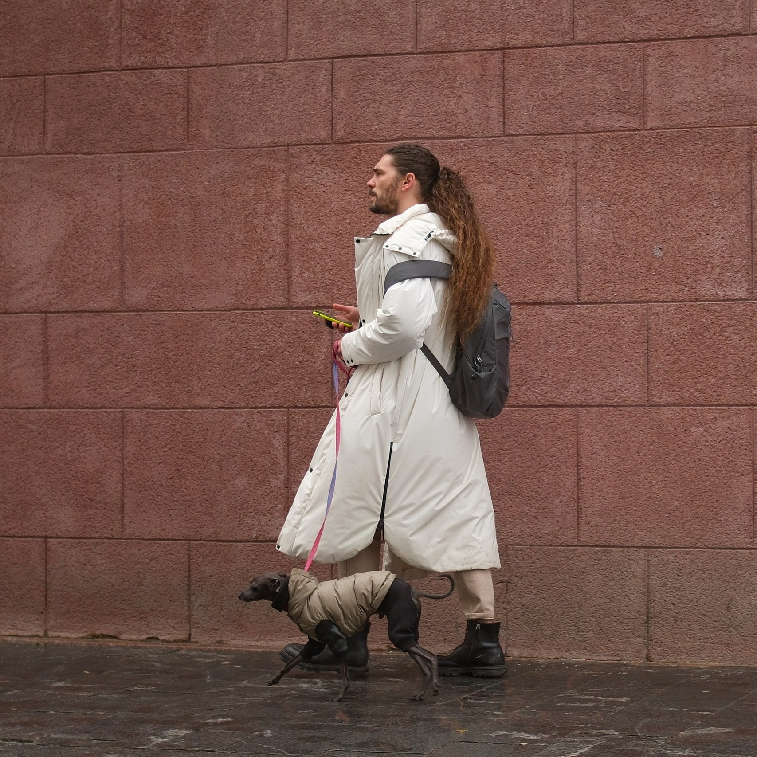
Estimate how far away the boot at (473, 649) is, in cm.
440.0
